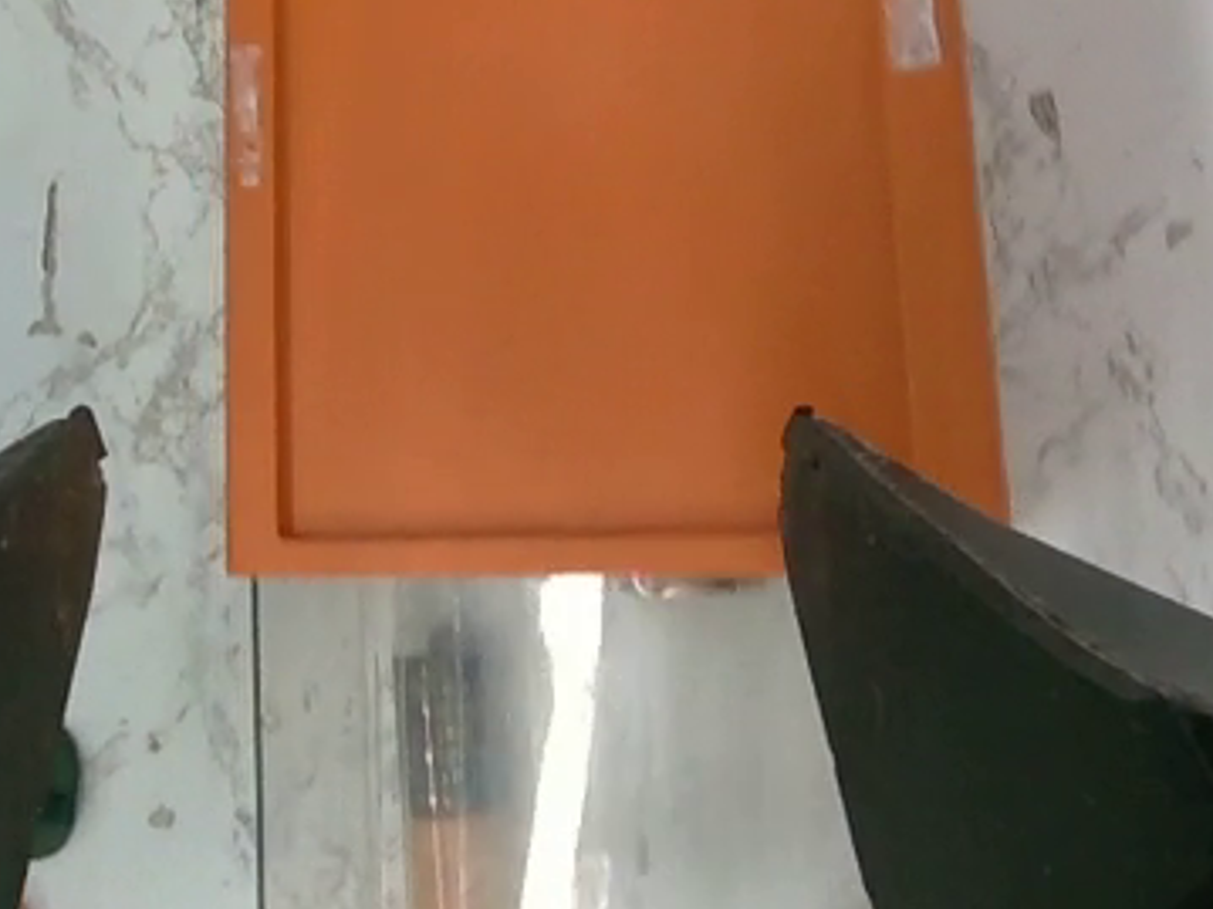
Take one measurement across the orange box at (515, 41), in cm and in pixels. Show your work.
Real size ~ 15.9 cm
Edges: (229, 68), (956, 1)
Apparent size = sqrt((956 - 229)**2 + (68 - 1)**2) = 730 px
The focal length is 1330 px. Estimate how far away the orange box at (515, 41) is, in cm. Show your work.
Depth = focal length * real size / apparent size = 1330 * 15.9 / 730 = 29.0 cm
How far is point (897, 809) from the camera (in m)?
0.114
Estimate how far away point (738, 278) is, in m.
0.261
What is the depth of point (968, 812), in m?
0.098
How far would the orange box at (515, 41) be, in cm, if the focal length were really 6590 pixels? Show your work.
Depth = focal length * real size / apparent size = 6590 * 15.9 / 730 = 143.5 cm
